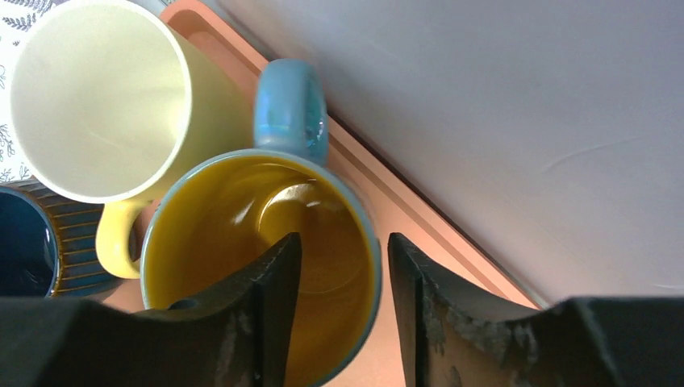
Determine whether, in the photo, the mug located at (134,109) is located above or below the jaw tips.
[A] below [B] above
B
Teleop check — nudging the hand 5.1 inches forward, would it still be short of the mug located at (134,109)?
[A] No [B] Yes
A
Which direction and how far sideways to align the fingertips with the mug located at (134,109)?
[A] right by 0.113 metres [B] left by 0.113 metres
B
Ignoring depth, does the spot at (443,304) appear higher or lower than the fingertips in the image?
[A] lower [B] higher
A
